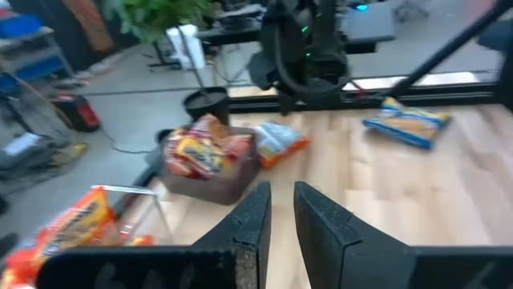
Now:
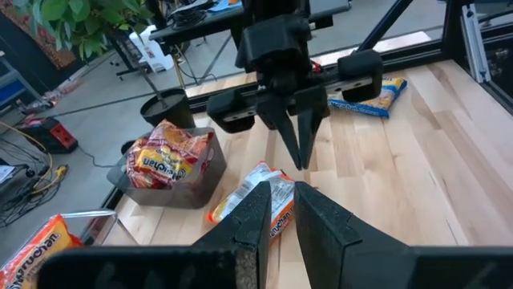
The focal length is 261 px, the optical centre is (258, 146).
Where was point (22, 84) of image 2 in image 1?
[61, 61]
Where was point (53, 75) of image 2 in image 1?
[87, 56]
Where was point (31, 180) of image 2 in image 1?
[51, 151]
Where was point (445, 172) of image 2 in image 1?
[490, 213]
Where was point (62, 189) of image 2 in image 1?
[80, 165]
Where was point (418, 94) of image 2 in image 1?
[463, 132]
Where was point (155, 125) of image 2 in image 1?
[195, 118]
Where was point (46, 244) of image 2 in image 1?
[87, 210]
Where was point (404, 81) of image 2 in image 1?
[449, 117]
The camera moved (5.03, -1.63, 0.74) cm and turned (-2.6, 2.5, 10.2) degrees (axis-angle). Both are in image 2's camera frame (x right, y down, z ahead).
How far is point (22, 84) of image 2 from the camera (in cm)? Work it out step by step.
Match in image 1: (61, 61)
Lens distortion: small
Corrected for the turn = (61, 61) rotated by (2.6, -2.5, -10.2) degrees = (26, 84)
Shift in x = 26 - 22 = 4 px, too small to triangulate
Depth by eye ~ 407.7 cm
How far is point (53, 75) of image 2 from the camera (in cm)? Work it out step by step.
Match in image 1: (87, 56)
Lens distortion: small
Corrected for the turn = (87, 56) rotated by (2.6, -2.5, -10.2) degrees = (52, 74)
Shift in x = 52 - 53 = -1 px, too small to triangulate
Depth by eye ~ 471.7 cm
